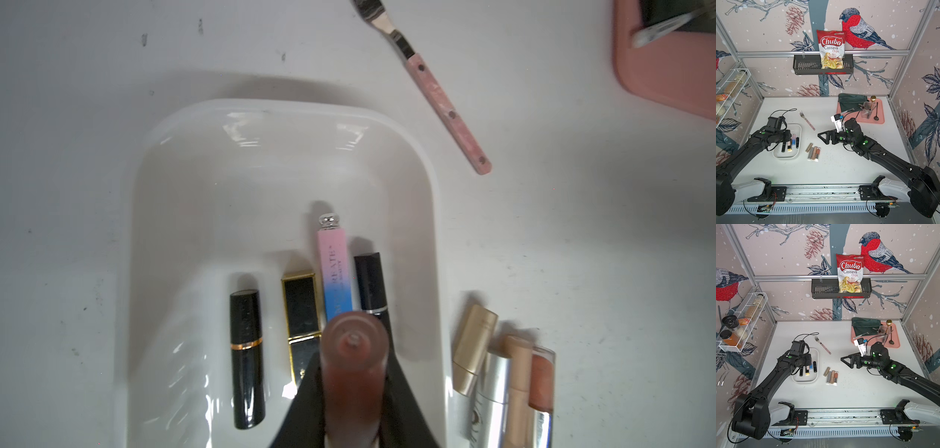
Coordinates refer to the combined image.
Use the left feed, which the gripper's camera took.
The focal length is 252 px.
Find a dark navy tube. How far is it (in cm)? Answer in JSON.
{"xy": [371, 282], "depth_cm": 18.1}
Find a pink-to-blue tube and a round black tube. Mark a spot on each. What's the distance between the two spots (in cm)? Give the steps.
Pink-to-blue tube: at (334, 272), depth: about 17.4 cm
Round black tube: at (246, 360), depth: about 16.1 cm
Difference across the image: about 7.5 cm
Depth difference = 17.4 - 16.1 = 1.3 cm
Distance = sqrt(difference across the image^2 + depth difference^2) = sqrt(7.5^2 + 1.3^2) = 7.6 cm
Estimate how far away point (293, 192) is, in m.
0.192
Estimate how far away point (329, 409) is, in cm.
7.1
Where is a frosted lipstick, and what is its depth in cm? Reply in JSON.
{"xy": [355, 360], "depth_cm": 6.5}
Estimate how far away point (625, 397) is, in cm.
24.3
